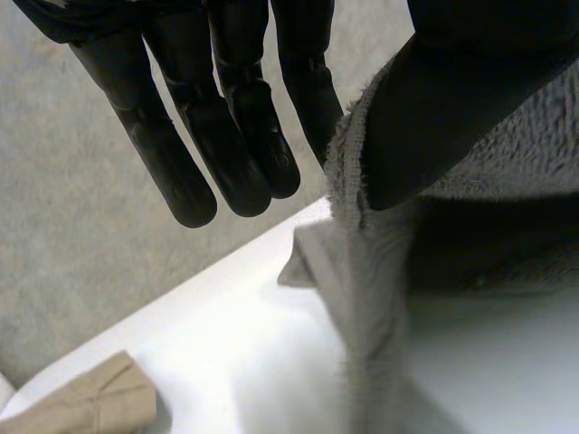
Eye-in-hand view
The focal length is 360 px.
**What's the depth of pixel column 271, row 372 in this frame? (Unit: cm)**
25.9 cm

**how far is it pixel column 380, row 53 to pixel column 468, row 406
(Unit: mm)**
650 mm

